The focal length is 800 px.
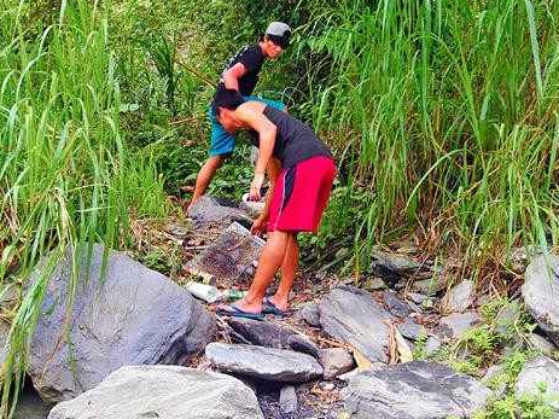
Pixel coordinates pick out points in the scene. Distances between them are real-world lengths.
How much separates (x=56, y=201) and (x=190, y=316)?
0.80m

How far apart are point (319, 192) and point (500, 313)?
3.60 ft

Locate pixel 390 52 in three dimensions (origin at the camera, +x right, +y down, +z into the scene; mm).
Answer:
(576, -815, 4150)

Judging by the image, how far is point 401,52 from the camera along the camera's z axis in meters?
4.15

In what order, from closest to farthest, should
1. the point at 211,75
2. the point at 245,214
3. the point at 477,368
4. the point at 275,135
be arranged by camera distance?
the point at 477,368 < the point at 275,135 < the point at 245,214 < the point at 211,75

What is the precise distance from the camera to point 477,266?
3884 mm

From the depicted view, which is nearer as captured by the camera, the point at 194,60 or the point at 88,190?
the point at 88,190

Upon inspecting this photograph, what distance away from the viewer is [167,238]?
4.66 meters

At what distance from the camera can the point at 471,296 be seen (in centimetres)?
387

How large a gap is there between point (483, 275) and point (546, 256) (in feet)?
1.94

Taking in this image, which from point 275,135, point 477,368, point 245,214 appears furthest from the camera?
point 245,214

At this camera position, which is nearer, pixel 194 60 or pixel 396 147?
pixel 396 147

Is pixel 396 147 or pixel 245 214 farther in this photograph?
pixel 245 214

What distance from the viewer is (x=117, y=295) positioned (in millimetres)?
3584

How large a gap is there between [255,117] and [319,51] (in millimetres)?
859

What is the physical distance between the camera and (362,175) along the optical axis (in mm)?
4482

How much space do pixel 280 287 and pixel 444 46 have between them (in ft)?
4.85

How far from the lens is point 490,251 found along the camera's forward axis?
12.5 ft

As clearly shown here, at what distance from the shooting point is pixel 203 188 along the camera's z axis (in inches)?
219

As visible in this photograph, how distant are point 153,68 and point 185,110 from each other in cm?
67

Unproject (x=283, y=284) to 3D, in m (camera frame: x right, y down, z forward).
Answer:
(0.02, 0.39, 4.17)

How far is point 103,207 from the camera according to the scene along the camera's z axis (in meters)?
3.54

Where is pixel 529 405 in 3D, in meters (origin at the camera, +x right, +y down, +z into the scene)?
(0.95, 0.74, 3.08)
